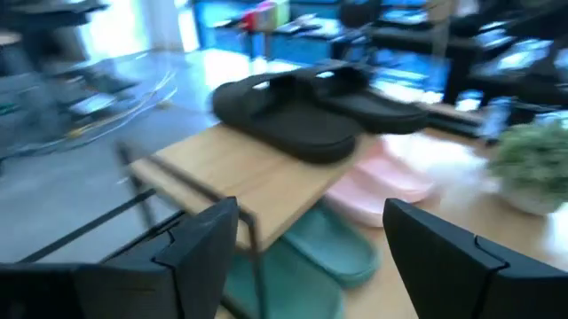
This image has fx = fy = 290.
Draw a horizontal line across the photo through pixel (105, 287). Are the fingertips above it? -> Yes.
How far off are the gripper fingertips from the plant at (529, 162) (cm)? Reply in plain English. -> Something like 43.4 centimetres.
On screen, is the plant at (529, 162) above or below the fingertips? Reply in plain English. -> In the picture, the plant at (529, 162) is above the fingertips.
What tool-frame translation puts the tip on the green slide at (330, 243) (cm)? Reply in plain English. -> You'd move 4.7 centimetres to the right, 17.4 centimetres down and 22.1 centimetres forward.
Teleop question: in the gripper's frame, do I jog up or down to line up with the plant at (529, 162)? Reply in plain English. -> To aim directly at the plant at (529, 162), the end effector must shift, in its own frame, down.
